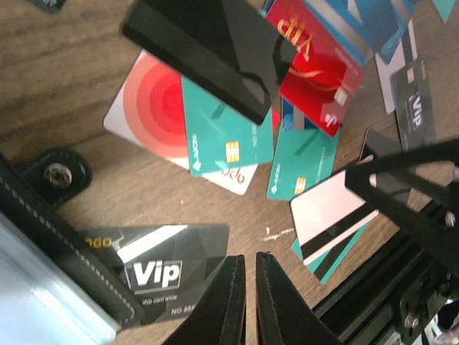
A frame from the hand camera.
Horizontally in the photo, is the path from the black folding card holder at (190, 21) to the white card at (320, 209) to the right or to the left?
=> right
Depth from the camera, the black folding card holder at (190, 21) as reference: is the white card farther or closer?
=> farther
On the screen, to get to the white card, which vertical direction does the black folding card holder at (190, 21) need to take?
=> down
